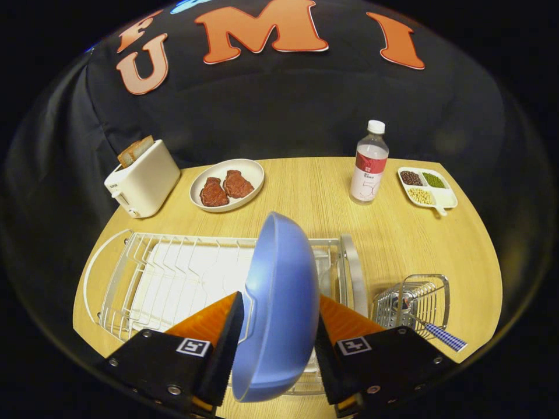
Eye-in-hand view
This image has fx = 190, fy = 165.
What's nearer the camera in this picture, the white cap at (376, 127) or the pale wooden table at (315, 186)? The white cap.
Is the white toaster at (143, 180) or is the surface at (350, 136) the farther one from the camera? The surface at (350, 136).
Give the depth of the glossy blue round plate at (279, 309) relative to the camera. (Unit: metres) 0.080 metres.
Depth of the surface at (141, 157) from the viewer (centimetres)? 36.8 centimetres.
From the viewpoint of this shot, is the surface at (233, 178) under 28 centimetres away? No.
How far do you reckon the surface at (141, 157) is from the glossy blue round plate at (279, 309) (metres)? 0.492 metres.
